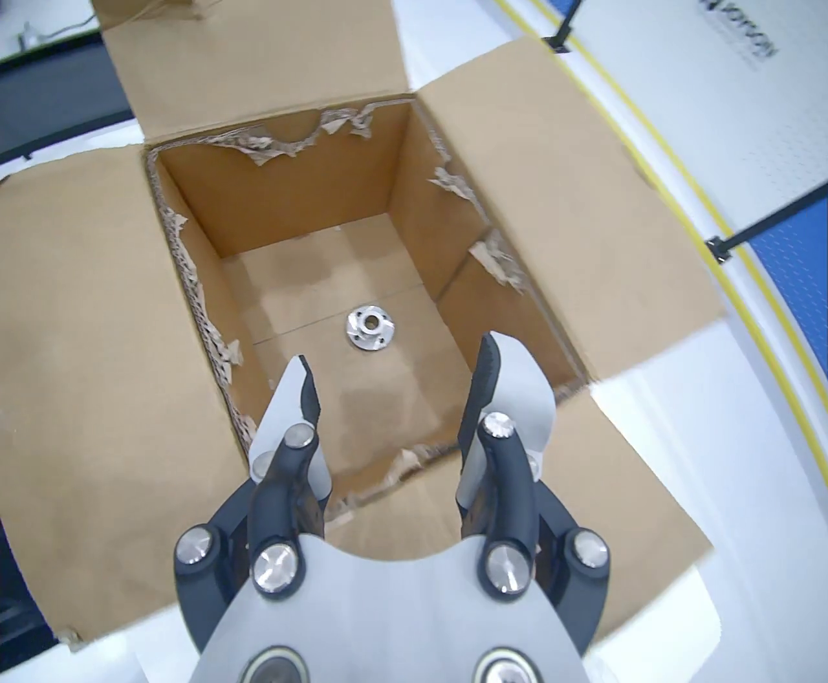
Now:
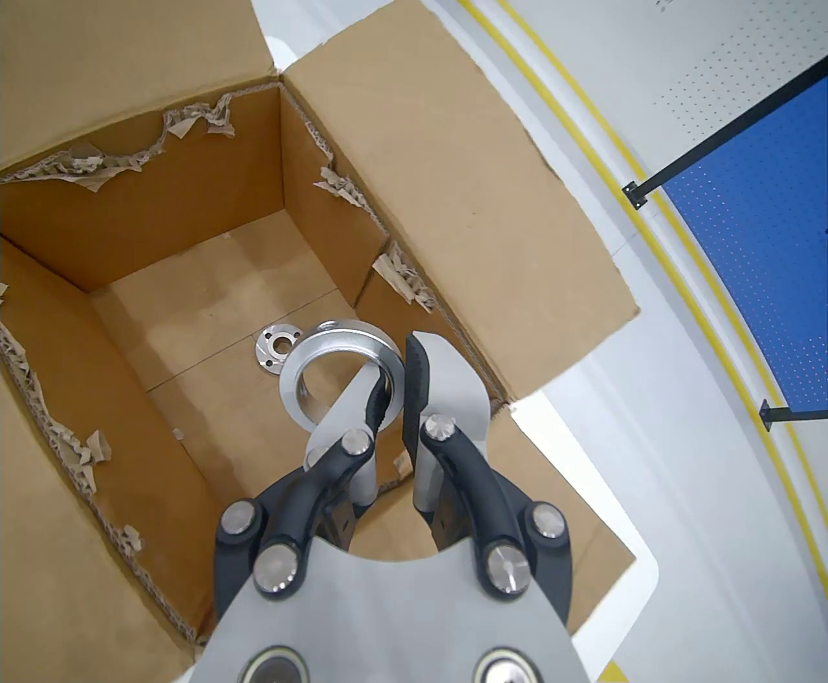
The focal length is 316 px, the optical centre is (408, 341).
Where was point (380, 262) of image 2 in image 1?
[478, 248]
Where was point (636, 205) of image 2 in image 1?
[720, 260]
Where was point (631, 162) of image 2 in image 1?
[716, 217]
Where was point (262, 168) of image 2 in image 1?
[379, 171]
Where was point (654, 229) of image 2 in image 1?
[738, 287]
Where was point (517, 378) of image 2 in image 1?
[600, 360]
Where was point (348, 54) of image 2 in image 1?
[470, 79]
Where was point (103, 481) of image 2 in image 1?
[235, 380]
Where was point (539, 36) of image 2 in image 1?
[622, 92]
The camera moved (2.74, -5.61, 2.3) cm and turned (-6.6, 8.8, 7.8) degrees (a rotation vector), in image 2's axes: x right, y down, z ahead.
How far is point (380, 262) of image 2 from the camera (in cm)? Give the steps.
In image 1: (478, 248)
Lens distortion: small
Without the rotation = (478, 248) rotated by (6.6, -8.8, -7.8) degrees = (414, 203)
Shift in y = 203 - 262 = -59 px
Pixels from centre = 203 - 341 = -138 px
Depth = (focal length * move down - pixels from centre * move ahead) / shift = (316 * (-5.61) - (-138) * 2.3) / (-59) = (-1772.76 - (-317.4)) / (-59) = -1455.36 / (-59) = 24.7 cm
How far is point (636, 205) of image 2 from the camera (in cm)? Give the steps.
In image 1: (720, 260)
Lens distortion: too large to triangulate
Depth by eye ~ 160.8 cm
